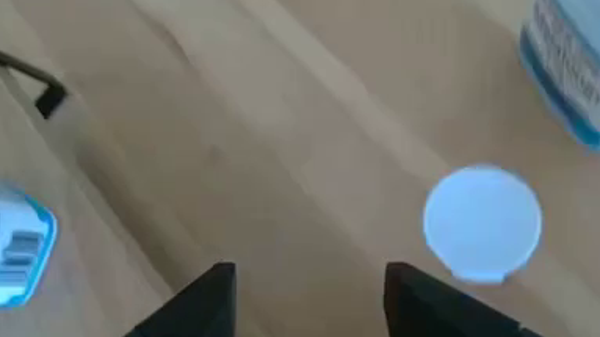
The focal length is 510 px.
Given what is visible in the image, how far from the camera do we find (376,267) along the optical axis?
0.187 m

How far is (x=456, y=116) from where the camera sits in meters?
0.188

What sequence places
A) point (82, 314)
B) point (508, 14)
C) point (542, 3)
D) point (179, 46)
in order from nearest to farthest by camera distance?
point (542, 3) < point (82, 314) < point (508, 14) < point (179, 46)

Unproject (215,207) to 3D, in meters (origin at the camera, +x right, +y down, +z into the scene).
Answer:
(-0.036, 0.017, 0.212)

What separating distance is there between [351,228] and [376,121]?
42 millimetres

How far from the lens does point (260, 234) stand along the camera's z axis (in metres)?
0.203

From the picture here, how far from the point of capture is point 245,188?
0.209 m

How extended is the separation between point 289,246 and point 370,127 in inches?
2.20

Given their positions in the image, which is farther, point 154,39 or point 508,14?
point 154,39

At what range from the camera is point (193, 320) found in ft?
0.241

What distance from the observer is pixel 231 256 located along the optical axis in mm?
205

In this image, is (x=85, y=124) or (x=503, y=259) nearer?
(x=503, y=259)

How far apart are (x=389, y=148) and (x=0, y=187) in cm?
14.2

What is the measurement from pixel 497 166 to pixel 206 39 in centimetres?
13.4

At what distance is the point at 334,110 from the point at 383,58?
0.027 meters

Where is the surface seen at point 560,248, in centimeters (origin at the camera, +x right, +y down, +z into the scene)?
(8.5, 2.6, 16.9)

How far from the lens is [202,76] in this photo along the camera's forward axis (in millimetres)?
227

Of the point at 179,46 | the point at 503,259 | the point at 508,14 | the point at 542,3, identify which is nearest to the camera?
the point at 503,259

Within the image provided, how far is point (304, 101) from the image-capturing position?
209 mm

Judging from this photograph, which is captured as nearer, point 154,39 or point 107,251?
point 107,251

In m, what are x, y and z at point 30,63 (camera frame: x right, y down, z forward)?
(-0.143, -0.056, 0.263)

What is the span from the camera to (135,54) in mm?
241

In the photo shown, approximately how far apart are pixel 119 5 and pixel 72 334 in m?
0.161
